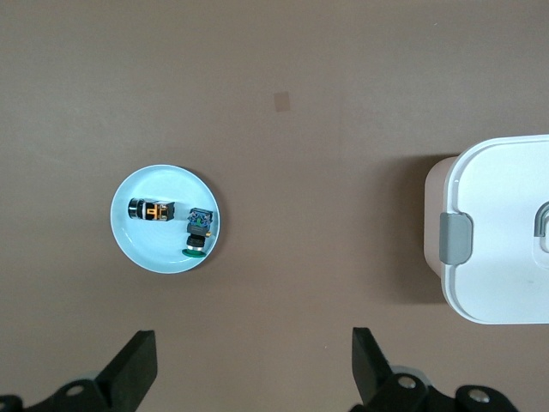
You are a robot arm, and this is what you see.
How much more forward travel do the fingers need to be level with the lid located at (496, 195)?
9.3 inches
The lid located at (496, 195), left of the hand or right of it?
Right
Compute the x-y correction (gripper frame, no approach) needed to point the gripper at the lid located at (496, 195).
Right 10.7 inches, then up 2.3 inches
